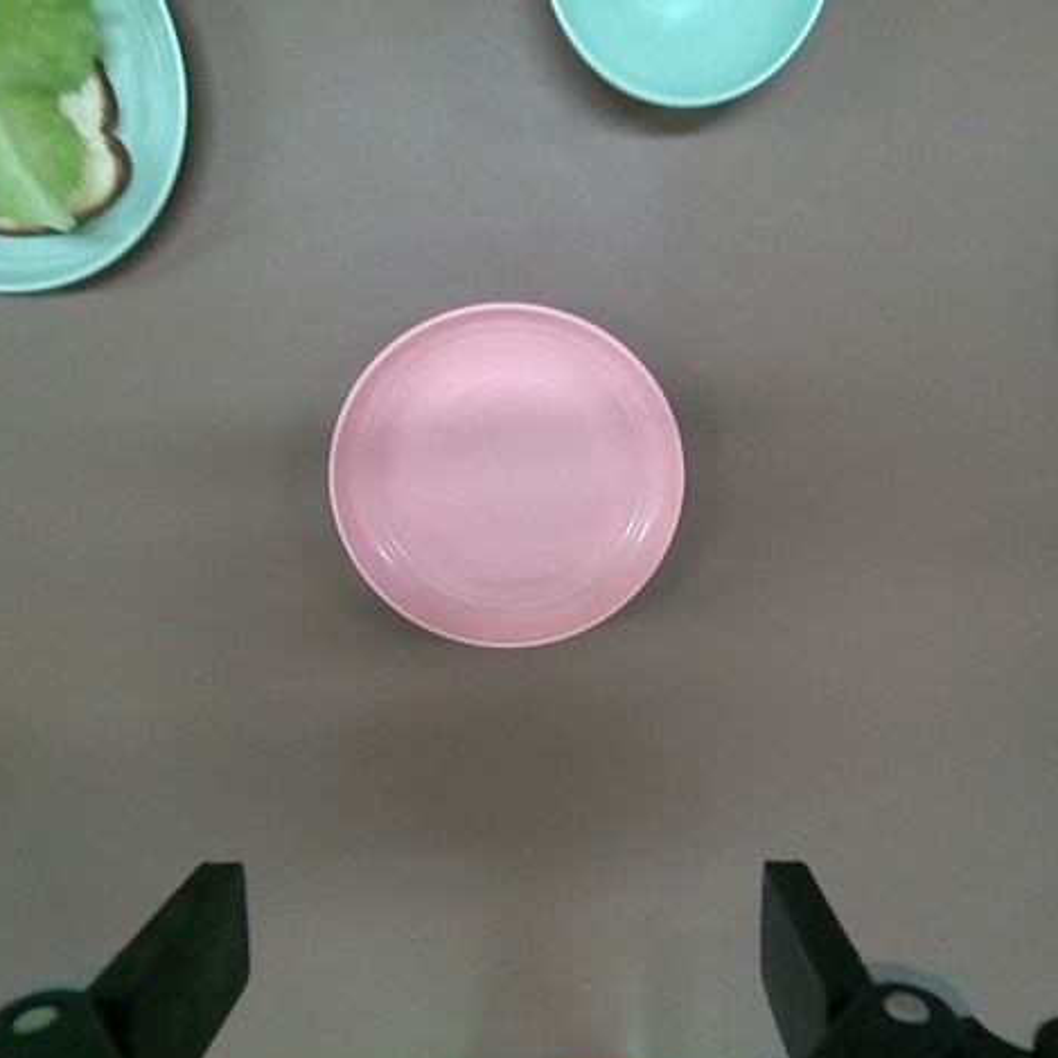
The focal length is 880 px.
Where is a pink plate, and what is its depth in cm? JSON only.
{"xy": [508, 474], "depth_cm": 50.9}
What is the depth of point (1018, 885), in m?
0.632
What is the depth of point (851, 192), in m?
0.474
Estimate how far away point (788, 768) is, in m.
0.586
